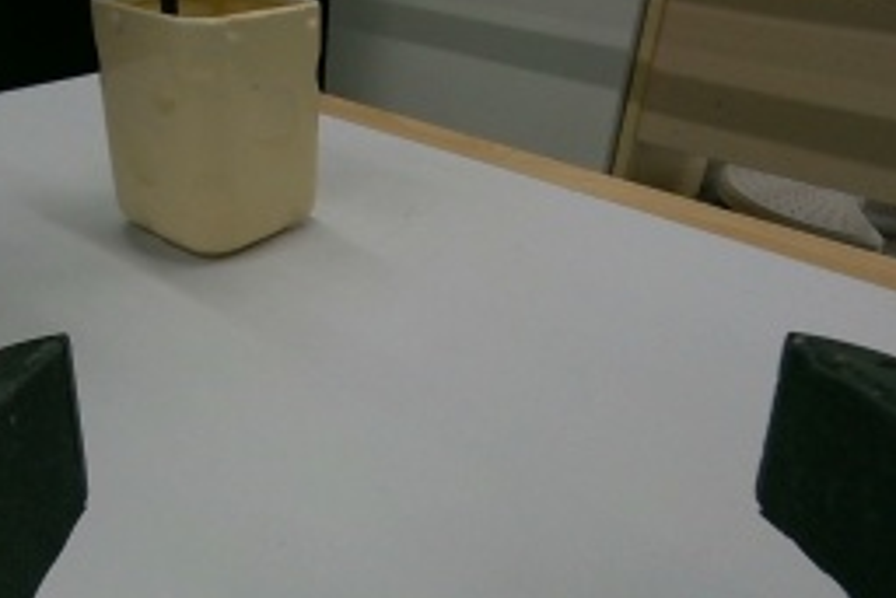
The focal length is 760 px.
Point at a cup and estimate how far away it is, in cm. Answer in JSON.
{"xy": [208, 117], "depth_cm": 32.0}
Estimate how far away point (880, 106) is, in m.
1.222
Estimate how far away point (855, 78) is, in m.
1.226
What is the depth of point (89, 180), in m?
0.437
